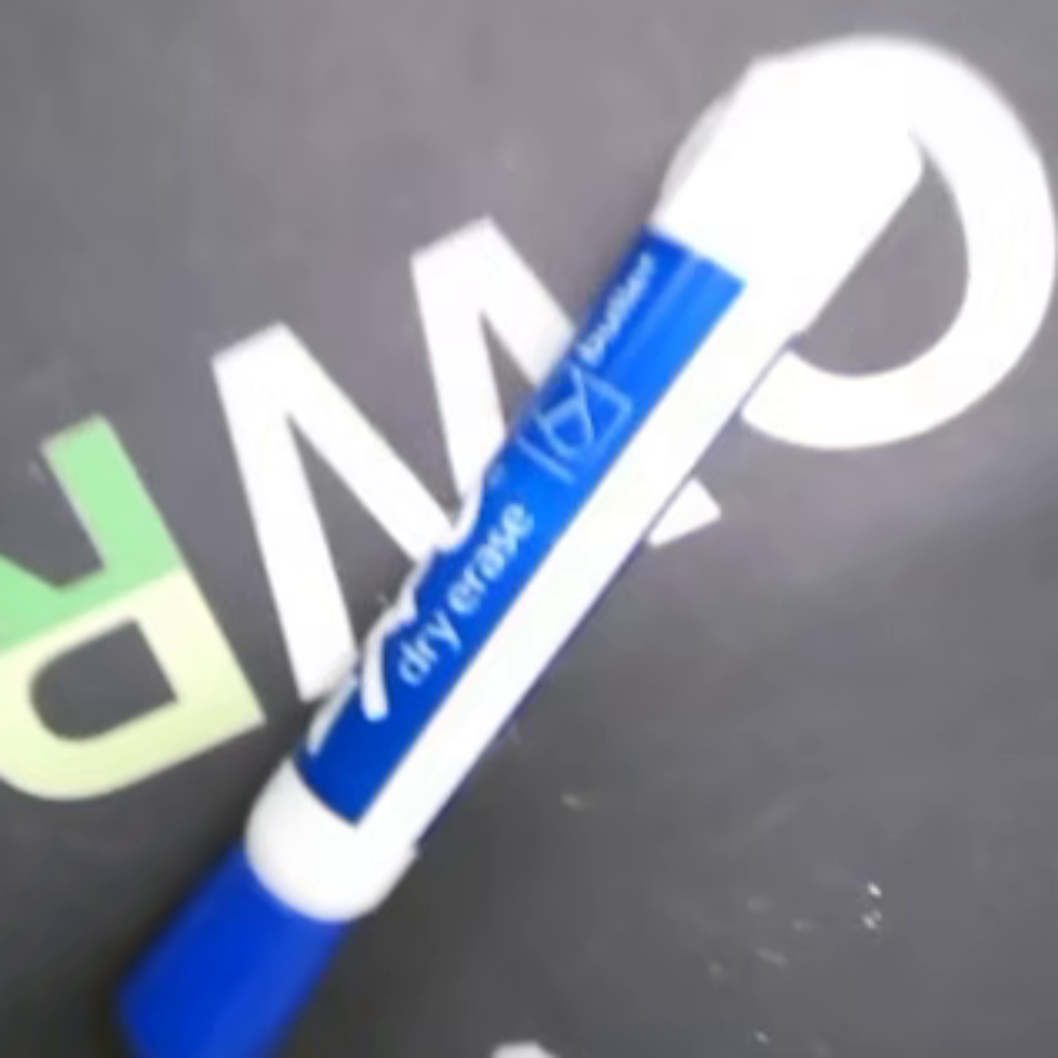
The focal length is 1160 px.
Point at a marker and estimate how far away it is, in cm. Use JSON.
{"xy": [785, 178], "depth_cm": 9.9}
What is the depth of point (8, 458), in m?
0.13
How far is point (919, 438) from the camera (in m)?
0.12
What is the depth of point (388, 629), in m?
0.11
